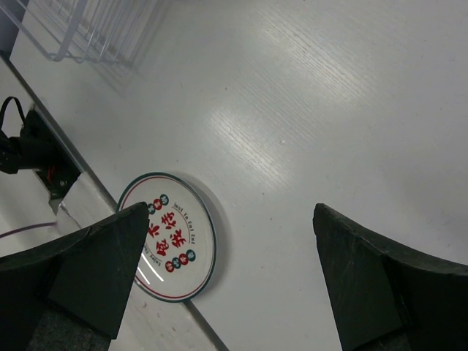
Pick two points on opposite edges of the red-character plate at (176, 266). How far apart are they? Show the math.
Actual size ~ 19.4 cm
Opposite edges: (155, 172), (185, 300)
Apparent size = sqrt((185 - 155)**2 + (300 - 172)**2) = 131 px
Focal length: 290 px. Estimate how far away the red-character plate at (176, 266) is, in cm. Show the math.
Depth = focal length * actual size / apparent size = 290 * 19.4 / 131 = 42.9 cm
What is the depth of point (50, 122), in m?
0.579
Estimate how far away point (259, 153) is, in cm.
37.3
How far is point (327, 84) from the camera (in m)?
0.329
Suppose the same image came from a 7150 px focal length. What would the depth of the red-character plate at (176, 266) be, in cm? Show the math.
Depth = focal length * actual size / apparent size = 7150 * 19.4 / 131 = 1058.9 cm
